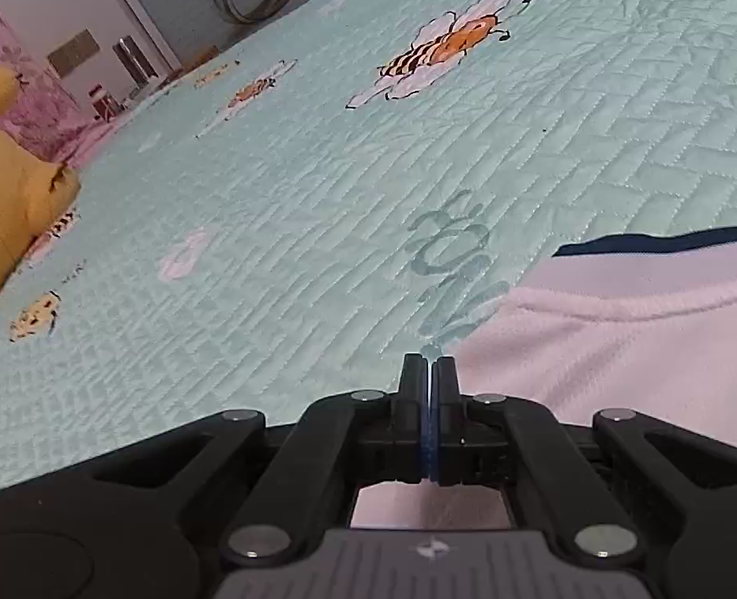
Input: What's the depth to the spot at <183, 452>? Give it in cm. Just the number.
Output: 7.9
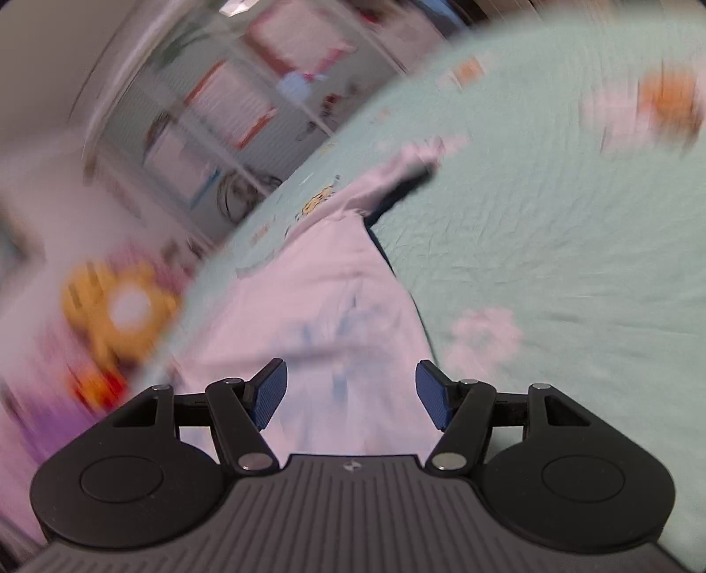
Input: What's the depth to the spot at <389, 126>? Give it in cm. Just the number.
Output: 71.5
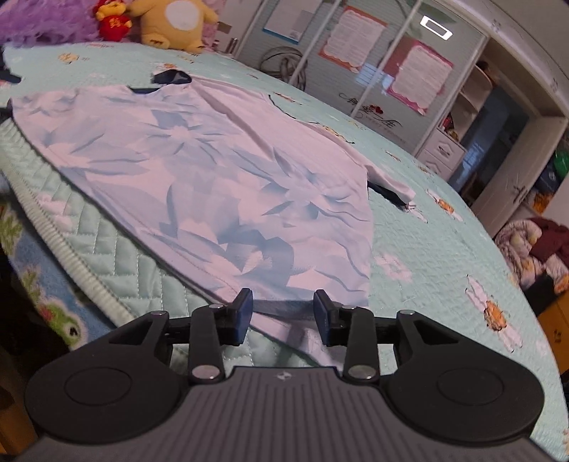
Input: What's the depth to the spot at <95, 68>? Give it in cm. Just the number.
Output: 42.1
